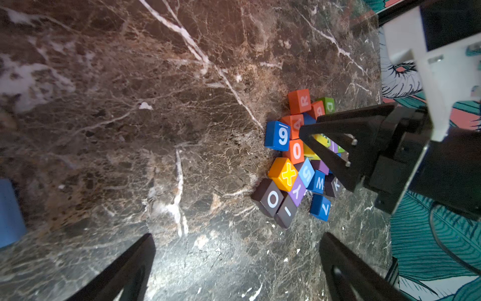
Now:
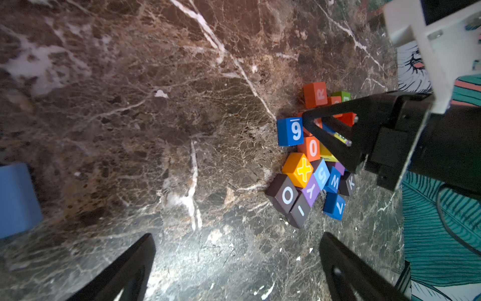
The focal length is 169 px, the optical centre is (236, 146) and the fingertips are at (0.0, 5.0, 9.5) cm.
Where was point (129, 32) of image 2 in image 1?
[113, 47]
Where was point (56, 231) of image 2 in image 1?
[41, 243]
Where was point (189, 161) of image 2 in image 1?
[175, 169]
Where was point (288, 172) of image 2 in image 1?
[273, 176]
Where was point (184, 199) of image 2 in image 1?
[170, 206]
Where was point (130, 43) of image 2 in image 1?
[114, 58]
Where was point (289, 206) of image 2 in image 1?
[274, 209]
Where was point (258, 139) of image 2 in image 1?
[243, 146]
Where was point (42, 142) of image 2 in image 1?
[26, 157]
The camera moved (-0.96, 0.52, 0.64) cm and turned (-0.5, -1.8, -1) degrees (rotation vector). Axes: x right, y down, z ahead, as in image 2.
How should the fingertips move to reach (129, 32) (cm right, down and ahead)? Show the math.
Same point in image 1: (113, 47)
Lens distortion: small
With the camera's turn undone = (113, 47) rotated by (0.5, 1.8, 1) degrees = (122, 45)
Shift in y = 45 - 32 = 13 px
Pixels from centre = 45 - 146 = -101 px
Depth = (focal length * move down - pixels from centre * move ahead) / shift = (169 * 0.52 - (-101) * 0.64) / 13 = (87.88 - (-64.64)) / 13 = 152.52 / 13 = 11.7 cm
Right of the camera: about -7.4 cm
Down from the camera: about -7.4 cm
From the fingertips = (right, down, depth) - fingertips = (-7.4, -7.4, 11.7) - (0.0, 5.0, 9.5) = (-7.4, -12.4, 2.2) cm
Is that point where the fingertips would close? no
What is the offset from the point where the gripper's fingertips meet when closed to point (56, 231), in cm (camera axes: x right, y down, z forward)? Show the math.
Same point in image 1: (41, 243)
Lens distortion: small
With the camera's turn undone = (41, 243) rotated by (0.5, 1.8, 1) degrees = (52, 235)
Shift in x = 52 - 56 = -4 px, too small to triangulate
Depth: about 9.7 cm
Right of the camera: about -10.3 cm
Down from the camera: about 4.6 cm
From the fingertips = (right, down, depth) - fingertips = (-10.3, 4.6, 9.7) - (0.0, 5.0, 9.5) = (-10.3, -0.4, 0.2) cm
Is that point where the fingertips would close? no
